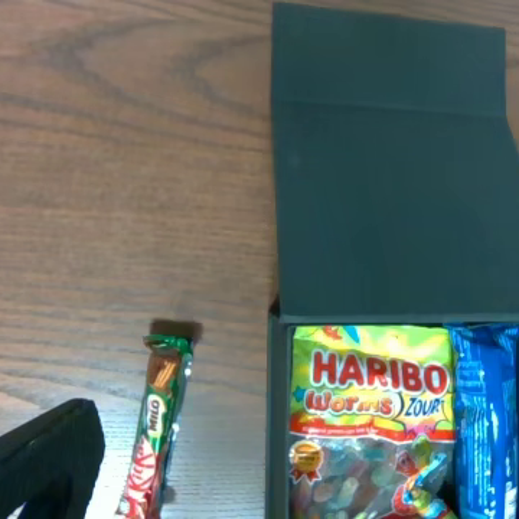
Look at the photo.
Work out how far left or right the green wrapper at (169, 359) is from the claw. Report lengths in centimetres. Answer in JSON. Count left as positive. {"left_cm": 9.7}
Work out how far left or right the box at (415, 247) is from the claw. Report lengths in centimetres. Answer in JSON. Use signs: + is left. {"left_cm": -7.0}
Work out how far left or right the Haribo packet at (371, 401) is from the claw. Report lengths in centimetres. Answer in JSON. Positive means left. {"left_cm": -4.4}
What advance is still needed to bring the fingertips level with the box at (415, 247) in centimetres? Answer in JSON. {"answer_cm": 21.8}
